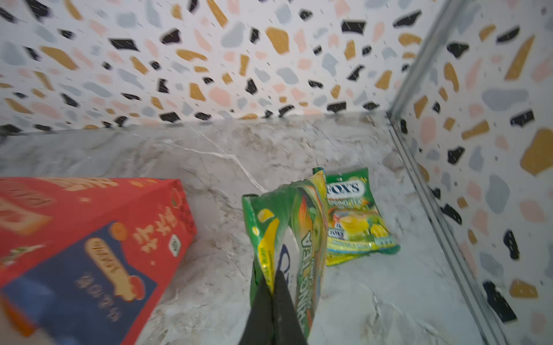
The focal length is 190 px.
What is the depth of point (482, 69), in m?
0.344
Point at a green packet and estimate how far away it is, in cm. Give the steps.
Pixel: (360, 235)
Edge pixels: (347, 172), (363, 255)
Apparent size = sqrt((363 - 347)^2 + (255 - 172)^2) = 85 px
Actual size: about 15.6 cm
Distance = focal length * actual size / apparent size = 190 * 15.6 / 85 = 34.9 cm
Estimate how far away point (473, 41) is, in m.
0.356
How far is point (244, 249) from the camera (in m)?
0.373
